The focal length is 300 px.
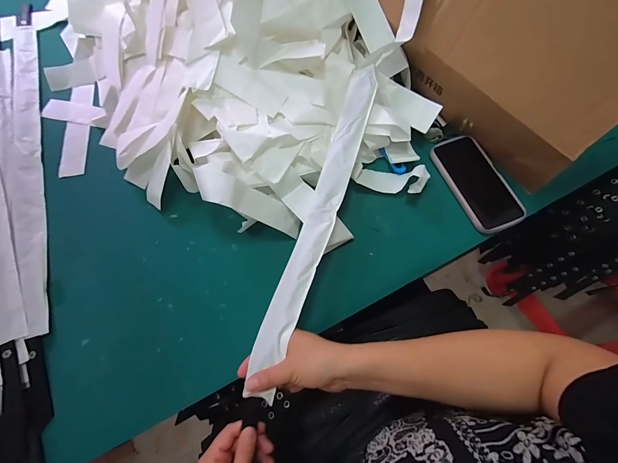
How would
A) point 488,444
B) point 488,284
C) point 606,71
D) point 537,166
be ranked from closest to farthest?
point 488,444, point 606,71, point 537,166, point 488,284

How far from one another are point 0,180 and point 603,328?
1.946 m

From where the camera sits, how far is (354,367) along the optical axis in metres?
0.309

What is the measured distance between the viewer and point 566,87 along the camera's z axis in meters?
0.388

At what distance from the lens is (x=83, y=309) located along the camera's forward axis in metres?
0.426

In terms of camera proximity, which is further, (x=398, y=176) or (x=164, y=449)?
(x=164, y=449)

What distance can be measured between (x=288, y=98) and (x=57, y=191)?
16.93 inches

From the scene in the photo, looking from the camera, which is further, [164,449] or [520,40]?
[164,449]

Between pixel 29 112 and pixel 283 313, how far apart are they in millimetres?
650

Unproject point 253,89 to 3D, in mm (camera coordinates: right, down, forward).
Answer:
(-89, -225, 478)

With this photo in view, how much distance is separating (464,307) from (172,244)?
0.525 m

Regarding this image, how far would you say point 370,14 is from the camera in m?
0.523

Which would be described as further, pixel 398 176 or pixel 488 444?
pixel 398 176

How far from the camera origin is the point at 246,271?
1.468ft

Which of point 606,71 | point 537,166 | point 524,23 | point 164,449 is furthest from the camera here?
point 164,449

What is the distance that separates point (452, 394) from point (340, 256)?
0.732ft

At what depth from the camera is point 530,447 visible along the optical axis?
0.656ft

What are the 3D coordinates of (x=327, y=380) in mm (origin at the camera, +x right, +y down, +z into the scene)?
(19, 156, 308)

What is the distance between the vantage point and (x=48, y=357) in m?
0.404

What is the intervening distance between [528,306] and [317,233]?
3.258 ft

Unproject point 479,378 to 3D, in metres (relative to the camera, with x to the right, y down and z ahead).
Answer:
(0.165, 0.142, 0.288)

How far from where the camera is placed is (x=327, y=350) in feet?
1.067

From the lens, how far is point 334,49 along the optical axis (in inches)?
20.74
